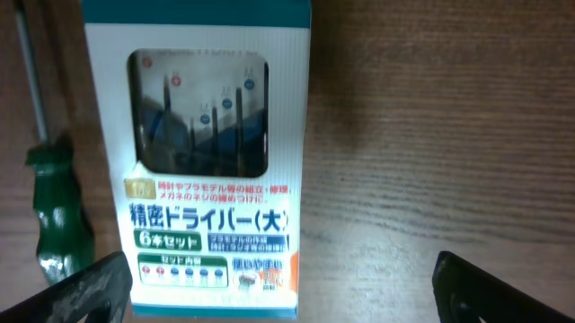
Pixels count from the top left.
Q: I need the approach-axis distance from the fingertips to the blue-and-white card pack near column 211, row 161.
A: roughly 2.8 centimeters
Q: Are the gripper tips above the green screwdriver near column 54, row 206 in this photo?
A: no
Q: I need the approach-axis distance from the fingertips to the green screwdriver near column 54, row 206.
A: roughly 3.3 centimeters
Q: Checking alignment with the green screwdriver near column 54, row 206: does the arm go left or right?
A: left
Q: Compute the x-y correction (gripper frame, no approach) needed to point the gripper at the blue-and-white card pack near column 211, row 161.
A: 2.8 centimeters left, then 2.5 centimeters up
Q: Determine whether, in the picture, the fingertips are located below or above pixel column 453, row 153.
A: below
